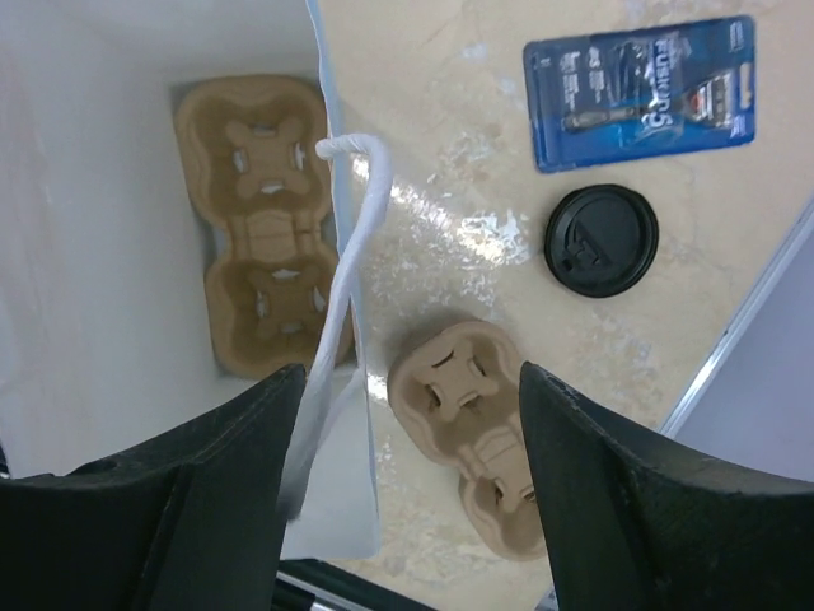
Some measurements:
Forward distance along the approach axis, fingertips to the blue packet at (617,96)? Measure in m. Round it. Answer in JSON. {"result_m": 0.32}
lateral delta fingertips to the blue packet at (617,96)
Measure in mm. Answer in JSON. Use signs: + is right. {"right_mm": 166}
